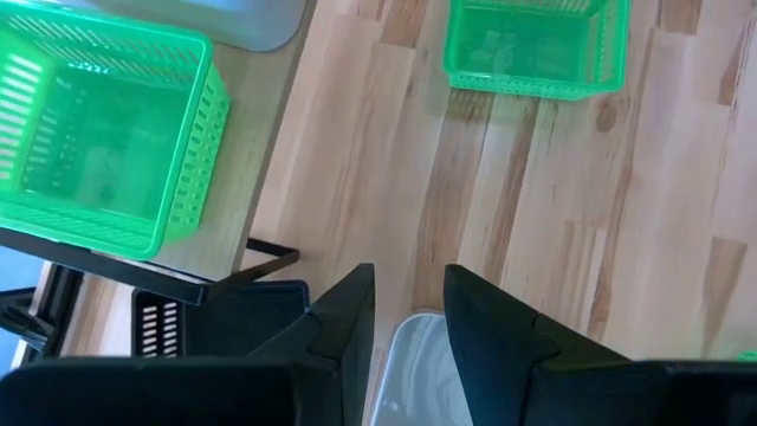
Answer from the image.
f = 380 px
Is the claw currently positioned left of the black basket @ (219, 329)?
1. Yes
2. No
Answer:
2. No
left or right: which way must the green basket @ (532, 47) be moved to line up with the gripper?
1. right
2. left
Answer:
2. left
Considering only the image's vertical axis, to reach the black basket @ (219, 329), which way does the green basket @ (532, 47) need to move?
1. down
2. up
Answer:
1. down
